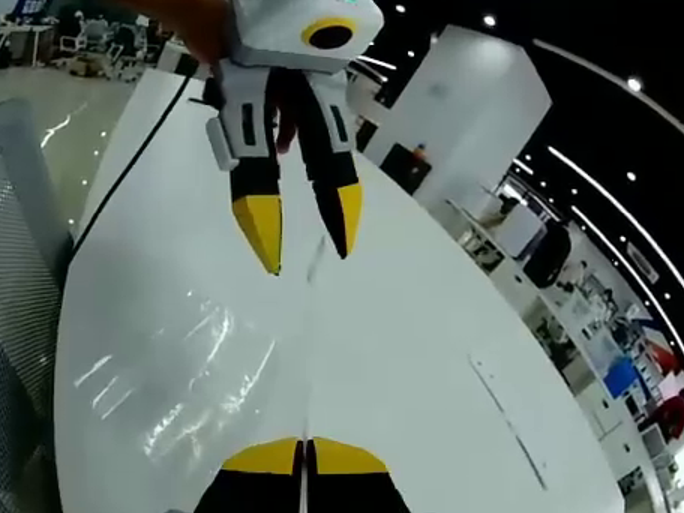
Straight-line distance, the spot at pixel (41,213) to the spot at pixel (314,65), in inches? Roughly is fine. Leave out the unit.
11

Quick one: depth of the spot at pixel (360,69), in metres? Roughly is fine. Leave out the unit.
5.56

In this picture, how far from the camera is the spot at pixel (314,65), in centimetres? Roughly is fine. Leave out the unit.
18

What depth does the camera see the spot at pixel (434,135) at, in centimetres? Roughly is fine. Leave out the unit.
279

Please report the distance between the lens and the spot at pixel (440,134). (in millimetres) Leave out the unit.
2754

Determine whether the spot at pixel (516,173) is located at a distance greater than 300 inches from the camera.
No.

